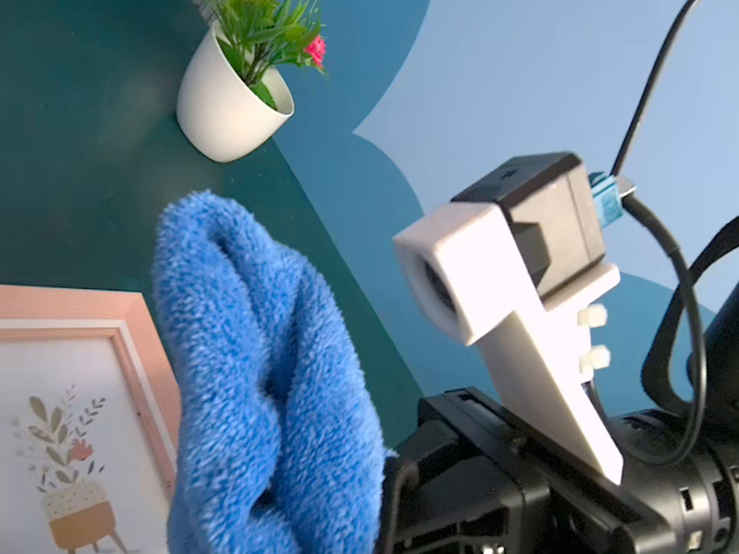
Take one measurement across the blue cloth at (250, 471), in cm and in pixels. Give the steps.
Real size ~ 4.8 cm
Opposite edges: (175, 484), (387, 449)
Apparent size = sqrt((387 - 175)**2 + (484 - 449)**2) = 215 px
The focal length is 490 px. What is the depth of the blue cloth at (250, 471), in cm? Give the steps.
Depth = focal length * real size / apparent size = 490 * 4.8 / 215 = 10.9 cm
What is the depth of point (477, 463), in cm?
15.4
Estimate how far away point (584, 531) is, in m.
0.136
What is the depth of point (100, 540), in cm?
22.9
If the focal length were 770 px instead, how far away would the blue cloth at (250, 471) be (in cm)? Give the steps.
Depth = focal length * real size / apparent size = 770 * 4.8 / 215 = 17.2 cm
